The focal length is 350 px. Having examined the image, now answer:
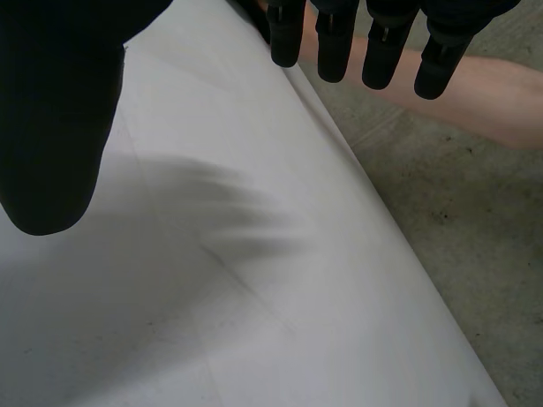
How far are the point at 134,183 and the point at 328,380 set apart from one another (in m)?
0.161

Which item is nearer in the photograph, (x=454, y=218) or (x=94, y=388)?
(x=94, y=388)

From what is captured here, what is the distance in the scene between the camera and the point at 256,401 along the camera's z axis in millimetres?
160

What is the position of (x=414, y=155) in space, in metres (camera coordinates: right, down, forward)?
(0.261, -0.087, 0.635)

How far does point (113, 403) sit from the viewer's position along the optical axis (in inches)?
4.54

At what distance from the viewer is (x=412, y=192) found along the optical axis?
2.070ft

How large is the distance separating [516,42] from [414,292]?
440 millimetres

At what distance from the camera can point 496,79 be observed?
40.7 centimetres

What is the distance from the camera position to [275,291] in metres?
0.219

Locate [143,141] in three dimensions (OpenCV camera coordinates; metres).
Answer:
(-0.075, -0.036, 0.202)

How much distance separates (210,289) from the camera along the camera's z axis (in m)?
0.178

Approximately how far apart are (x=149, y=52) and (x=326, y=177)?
0.819ft

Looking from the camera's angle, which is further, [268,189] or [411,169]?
[411,169]

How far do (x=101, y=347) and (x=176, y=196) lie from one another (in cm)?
9.3

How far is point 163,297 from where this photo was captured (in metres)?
0.154

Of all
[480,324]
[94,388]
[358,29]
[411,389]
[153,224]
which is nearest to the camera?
[94,388]

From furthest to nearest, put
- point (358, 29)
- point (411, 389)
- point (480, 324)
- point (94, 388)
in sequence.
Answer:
point (358, 29) > point (480, 324) > point (411, 389) > point (94, 388)

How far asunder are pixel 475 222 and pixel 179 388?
1.888 feet

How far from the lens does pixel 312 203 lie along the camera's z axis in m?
0.350

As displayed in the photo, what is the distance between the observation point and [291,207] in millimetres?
307

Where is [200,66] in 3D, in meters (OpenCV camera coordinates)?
(-0.066, -0.128, 0.325)

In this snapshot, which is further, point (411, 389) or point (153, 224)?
point (411, 389)

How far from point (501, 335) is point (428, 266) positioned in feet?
0.476
